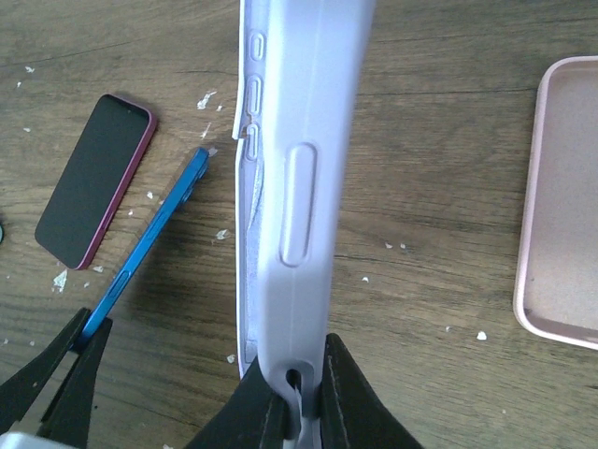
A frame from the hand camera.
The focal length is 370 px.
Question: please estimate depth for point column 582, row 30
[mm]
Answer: 210mm

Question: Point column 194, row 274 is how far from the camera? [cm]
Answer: 26.7cm

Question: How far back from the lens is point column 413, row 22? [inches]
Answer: 9.7in

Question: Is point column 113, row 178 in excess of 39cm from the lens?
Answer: no

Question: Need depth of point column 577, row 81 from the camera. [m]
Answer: 0.202m

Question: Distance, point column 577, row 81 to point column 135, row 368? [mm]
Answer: 341mm

